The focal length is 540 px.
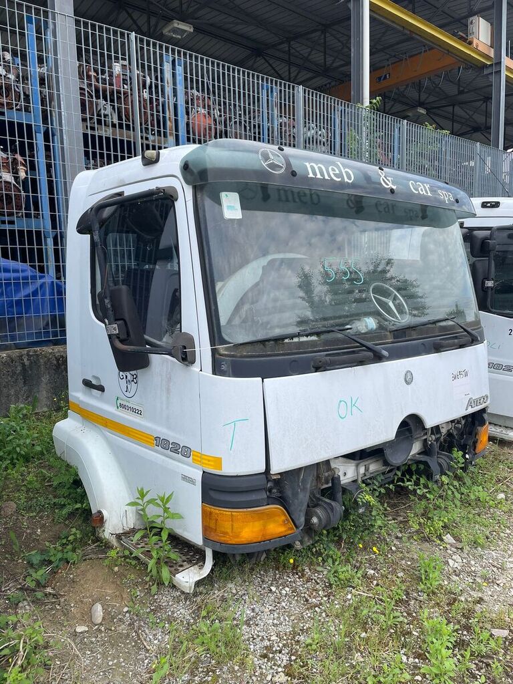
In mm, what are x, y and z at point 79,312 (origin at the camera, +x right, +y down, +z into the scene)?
(-1110, -186, 3400)

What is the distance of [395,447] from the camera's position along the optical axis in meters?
3.11

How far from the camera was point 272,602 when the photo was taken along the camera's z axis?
8.86ft

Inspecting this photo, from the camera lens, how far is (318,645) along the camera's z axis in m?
2.45

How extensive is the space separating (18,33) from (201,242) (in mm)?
4259

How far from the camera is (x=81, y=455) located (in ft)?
10.7

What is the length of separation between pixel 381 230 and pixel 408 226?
285mm

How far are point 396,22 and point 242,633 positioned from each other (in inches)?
420

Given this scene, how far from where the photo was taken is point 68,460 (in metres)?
3.54

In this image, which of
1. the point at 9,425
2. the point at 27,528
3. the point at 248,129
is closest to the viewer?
the point at 27,528

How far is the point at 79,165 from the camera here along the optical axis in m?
5.66

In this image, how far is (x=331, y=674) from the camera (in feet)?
7.53

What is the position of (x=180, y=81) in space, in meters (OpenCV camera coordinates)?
(-0.86, -2.96, 6.16)

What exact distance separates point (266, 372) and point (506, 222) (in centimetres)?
377

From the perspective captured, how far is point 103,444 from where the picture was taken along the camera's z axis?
10.7 ft

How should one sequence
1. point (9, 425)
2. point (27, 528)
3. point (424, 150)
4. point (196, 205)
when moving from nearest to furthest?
1. point (196, 205)
2. point (27, 528)
3. point (9, 425)
4. point (424, 150)

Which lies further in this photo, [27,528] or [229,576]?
[27,528]

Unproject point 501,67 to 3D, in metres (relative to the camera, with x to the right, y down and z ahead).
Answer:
(5.53, -6.17, 12.23)

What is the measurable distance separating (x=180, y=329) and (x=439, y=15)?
48.1 ft

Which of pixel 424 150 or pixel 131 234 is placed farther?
pixel 424 150

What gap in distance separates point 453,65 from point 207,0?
5784 mm

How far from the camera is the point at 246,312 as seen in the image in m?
2.50

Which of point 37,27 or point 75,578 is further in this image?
point 37,27
